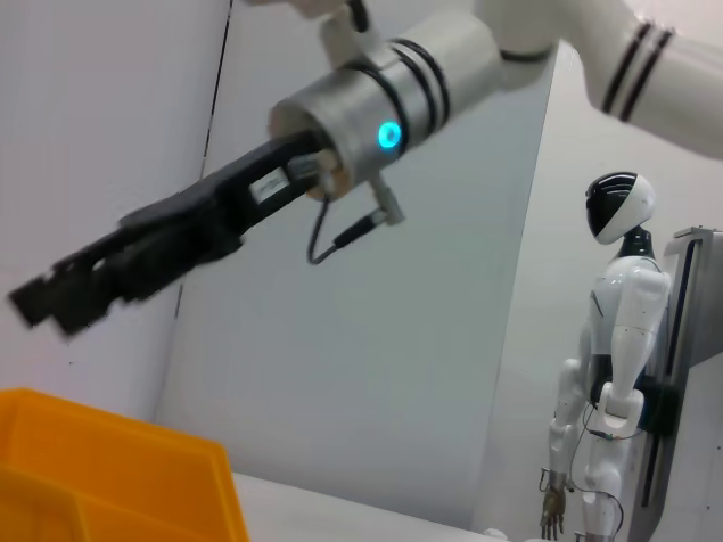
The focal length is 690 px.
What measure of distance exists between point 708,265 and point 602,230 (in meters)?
0.31

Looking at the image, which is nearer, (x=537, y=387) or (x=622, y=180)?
(x=622, y=180)

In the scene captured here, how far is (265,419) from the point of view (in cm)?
83.6

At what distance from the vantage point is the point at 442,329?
0.80m

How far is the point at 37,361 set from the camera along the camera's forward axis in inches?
23.31

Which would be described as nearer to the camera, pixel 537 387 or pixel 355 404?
pixel 355 404

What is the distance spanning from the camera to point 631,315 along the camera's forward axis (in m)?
1.81

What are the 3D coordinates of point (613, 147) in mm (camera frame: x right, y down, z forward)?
(883, -435, 2468)

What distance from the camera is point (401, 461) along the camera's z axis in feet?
2.64

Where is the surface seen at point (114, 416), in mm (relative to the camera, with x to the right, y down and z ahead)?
(-179, 105, 503)

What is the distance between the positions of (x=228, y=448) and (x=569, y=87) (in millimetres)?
2077

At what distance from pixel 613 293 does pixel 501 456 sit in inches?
34.08

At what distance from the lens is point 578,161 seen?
248.7 centimetres

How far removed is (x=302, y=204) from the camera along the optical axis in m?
0.83

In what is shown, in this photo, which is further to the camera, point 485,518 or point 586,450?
point 485,518

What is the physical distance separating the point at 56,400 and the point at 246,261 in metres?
0.35

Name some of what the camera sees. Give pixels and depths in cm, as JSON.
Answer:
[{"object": "bin", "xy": [112, 477], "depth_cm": 49.2}]

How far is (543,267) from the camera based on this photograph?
2.51 meters
